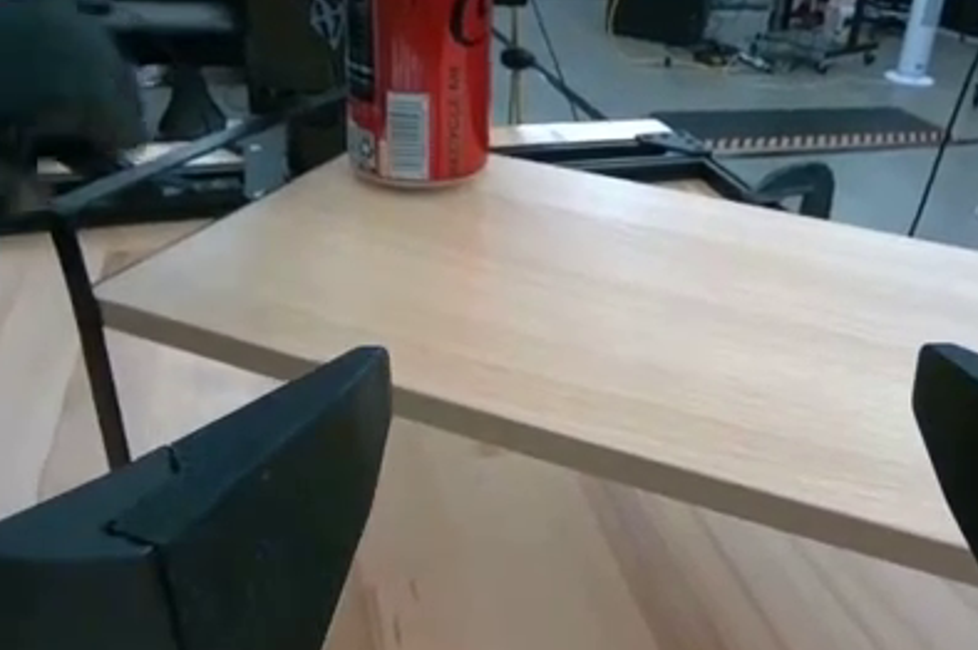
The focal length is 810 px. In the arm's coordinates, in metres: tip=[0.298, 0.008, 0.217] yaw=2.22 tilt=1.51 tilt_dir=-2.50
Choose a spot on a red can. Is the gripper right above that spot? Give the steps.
Red can: pixel (415, 40)
Spot straight below the gripper: below the image
Gap right in the image ≈ -0.082 m
Gap up in the image ≈ 0.252 m
Image right, in the arm's axes = (cos(yaw), sin(yaw)) = (cos(2.22), sin(2.22)) = (-0.605, 0.797)
Image up, in the arm's axes = (-sin(yaw), cos(yaw)) = (-0.797, -0.605)
Move = gap right * image right + gap up * image up = -0.082 * (-0.605, 0.797) + 0.252 * (-0.797, -0.605) = (-0.151, -0.218) m
New position = tip + move = (0.298, 0.008) + (-0.151, -0.218) = (0.147, -0.210) m
Length of the move = sqrt((-0.151)^2 + (-0.218)^2) = 0.265 m
Lined up (within 0.02 m)? 0.265 >= 0.02, so no
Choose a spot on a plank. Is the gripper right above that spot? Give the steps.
Plank: pixel (743, 343)
Spot straight below the gripper: below the image
Gap right in the image ≈ 0.051 m
Gap up in the image ≈ 0.153 m
Image right, in the arm's axes = (cos(yaw), sin(yaw)) = (cos(2.22), sin(2.22)) = (-0.605, 0.797)
Image up, in the arm's axes = (-sin(yaw), cos(yaw)) = (-0.797, -0.605)
Move = gap right * image right + gap up * image up = 0.051 * (-0.605, 0.797) + 0.153 * (-0.797, -0.605) = (-0.153, -0.052) m
New position = tip + move = (0.298, 0.008) + (-0.153, -0.052) = (0.145, -0.044) m
Length of the move = sqrt((-0.153)^2 + (-0.052)^2) = 0.162 m
Lined up (within 0.02 m)? 0.162 >= 0.02, so no
